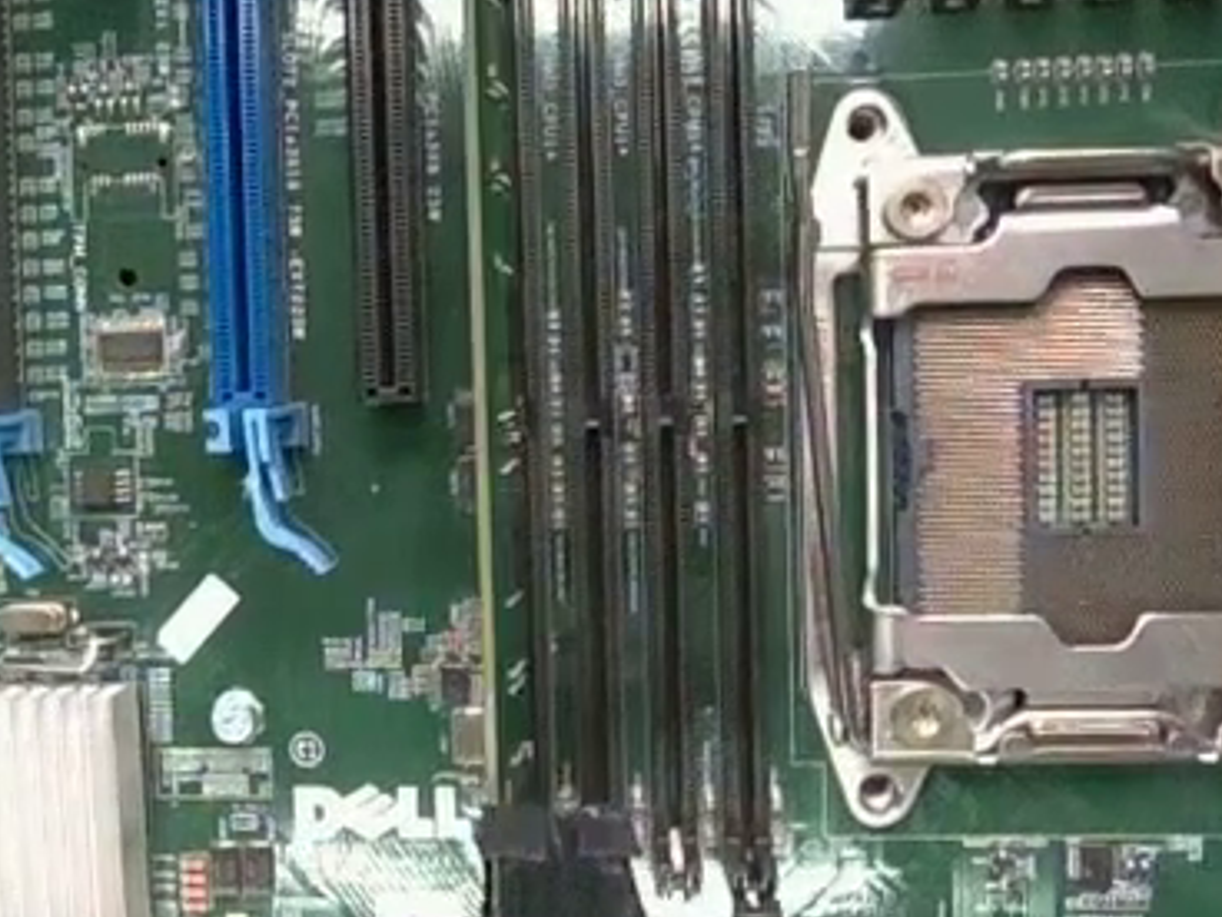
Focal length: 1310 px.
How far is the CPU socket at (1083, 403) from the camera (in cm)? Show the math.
Actual span ≈ 8.3 cm
Opposite edges: (1074, 152), (1098, 763)
Apparent span = √((1098 − 1074)² + (763 − 152)²) = 611 px
Depth = focal length × actual span / apparent span = 1310 × 8.3 / 611 = 17.8 cm
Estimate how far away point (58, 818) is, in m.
0.19
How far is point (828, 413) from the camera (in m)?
0.18
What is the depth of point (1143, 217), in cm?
17.6
